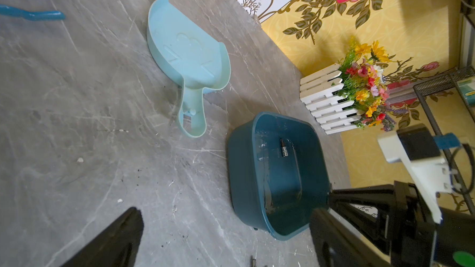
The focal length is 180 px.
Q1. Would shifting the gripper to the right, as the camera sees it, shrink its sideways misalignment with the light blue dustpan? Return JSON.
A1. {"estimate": "no"}

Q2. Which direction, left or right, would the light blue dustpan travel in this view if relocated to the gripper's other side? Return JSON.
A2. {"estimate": "right"}

